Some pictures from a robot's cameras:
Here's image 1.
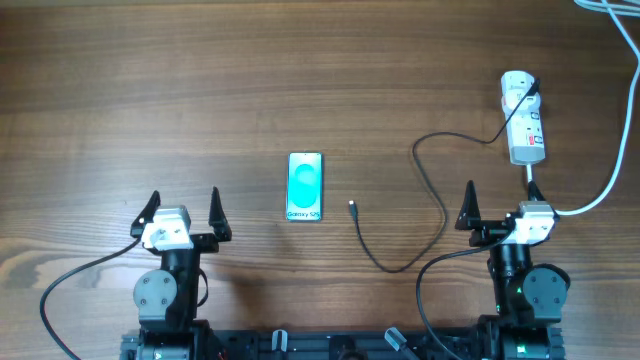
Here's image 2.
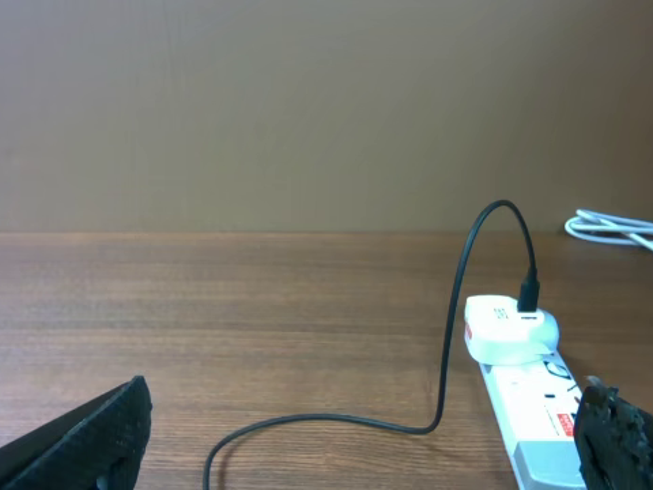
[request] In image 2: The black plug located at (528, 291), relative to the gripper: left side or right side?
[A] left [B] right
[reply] B
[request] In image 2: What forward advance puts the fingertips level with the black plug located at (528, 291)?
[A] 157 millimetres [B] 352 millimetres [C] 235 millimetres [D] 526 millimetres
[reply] C
